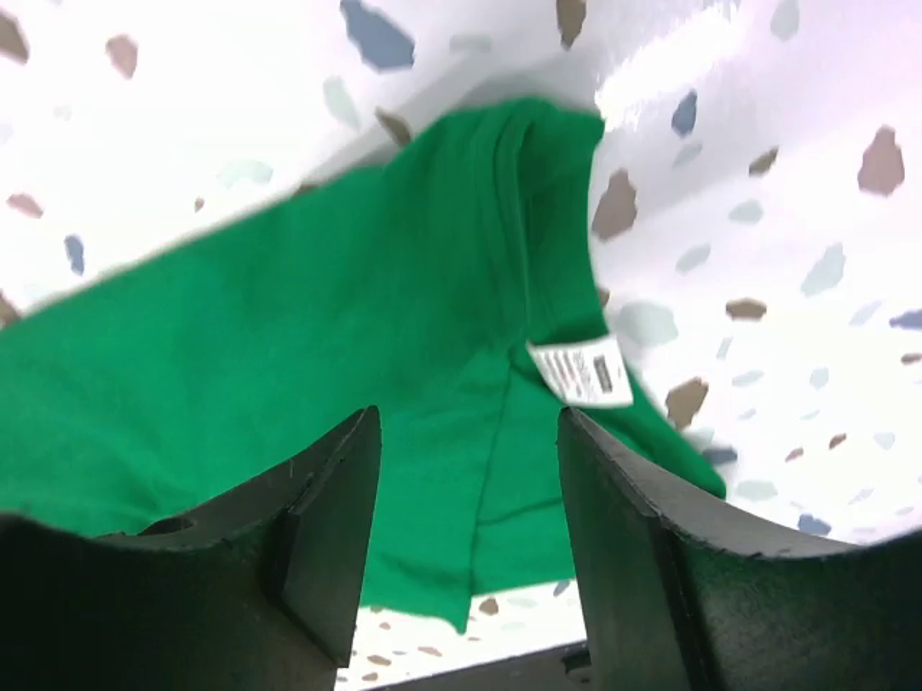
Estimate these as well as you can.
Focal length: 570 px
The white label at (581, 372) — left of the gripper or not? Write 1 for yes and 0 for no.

0

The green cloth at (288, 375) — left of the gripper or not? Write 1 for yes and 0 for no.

1

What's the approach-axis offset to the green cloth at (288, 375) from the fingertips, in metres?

Approximately 0.050 m.

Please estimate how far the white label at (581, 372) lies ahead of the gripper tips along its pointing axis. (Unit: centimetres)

4.5 cm forward.

